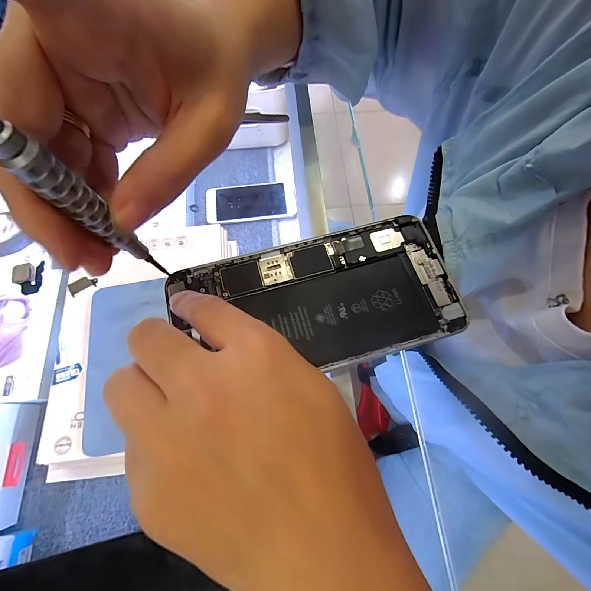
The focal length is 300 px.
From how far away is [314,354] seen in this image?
156mm

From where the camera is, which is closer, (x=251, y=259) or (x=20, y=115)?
(x=20, y=115)

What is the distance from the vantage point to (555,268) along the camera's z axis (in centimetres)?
17.2

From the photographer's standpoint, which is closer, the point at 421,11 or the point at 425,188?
the point at 421,11

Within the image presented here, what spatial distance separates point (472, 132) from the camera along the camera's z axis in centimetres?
19.3

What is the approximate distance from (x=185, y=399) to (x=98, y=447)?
31.9 cm

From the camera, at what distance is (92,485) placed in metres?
0.376

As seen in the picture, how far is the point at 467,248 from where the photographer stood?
17.5 cm

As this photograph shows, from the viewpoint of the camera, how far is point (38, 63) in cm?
8.7

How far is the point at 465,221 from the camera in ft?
0.568

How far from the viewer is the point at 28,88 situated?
86mm

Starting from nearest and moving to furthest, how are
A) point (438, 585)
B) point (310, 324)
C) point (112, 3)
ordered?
point (112, 3) < point (310, 324) < point (438, 585)

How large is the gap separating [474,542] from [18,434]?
0.612 metres

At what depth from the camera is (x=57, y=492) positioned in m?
0.371

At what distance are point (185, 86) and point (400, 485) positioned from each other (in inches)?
22.33

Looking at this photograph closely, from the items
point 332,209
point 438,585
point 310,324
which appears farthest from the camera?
point 332,209

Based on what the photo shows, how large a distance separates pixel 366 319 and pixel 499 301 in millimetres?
99

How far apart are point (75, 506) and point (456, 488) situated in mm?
496

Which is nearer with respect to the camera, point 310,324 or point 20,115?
point 20,115

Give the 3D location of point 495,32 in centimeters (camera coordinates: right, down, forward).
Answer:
(12.6, -16.7, 18.7)

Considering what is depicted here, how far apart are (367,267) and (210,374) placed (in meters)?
0.113

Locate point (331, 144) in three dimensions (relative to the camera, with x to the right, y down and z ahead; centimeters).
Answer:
(7.9, -32.9, 64.6)

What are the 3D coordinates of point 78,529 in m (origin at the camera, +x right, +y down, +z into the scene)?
(-0.261, 0.282, 0.355)
